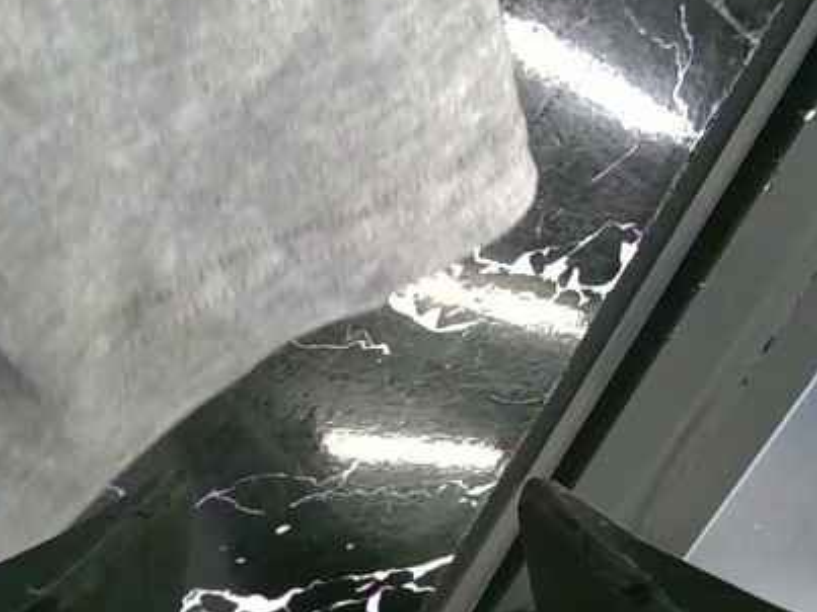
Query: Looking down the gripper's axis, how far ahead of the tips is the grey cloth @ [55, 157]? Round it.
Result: 4 centimetres.
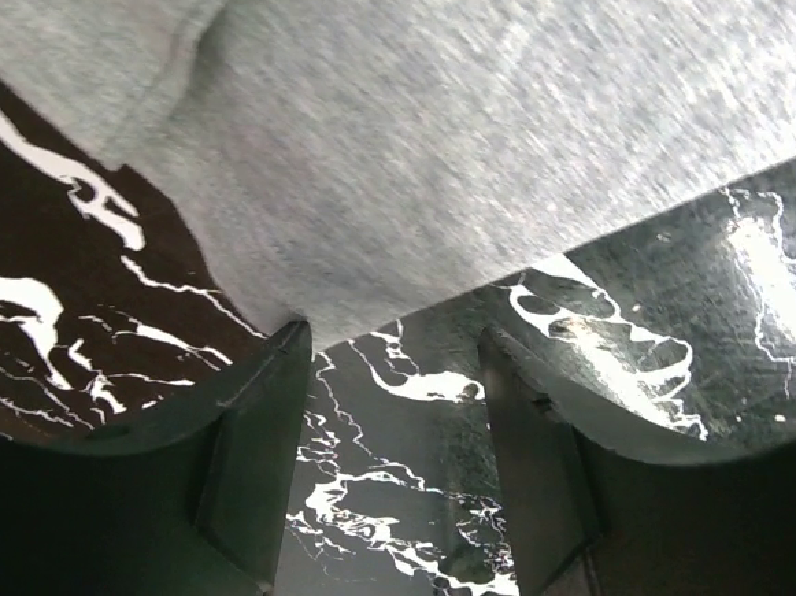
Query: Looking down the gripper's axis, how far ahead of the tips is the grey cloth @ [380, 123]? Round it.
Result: 3 centimetres.
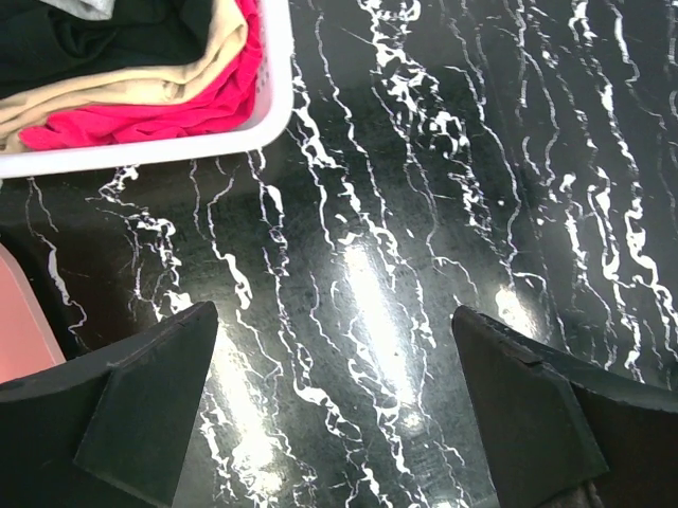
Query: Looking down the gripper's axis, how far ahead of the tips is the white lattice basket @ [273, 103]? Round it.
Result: 18 centimetres.
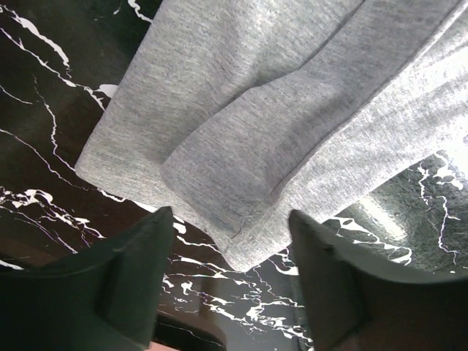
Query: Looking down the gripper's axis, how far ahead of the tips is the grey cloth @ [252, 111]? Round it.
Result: 3 centimetres.
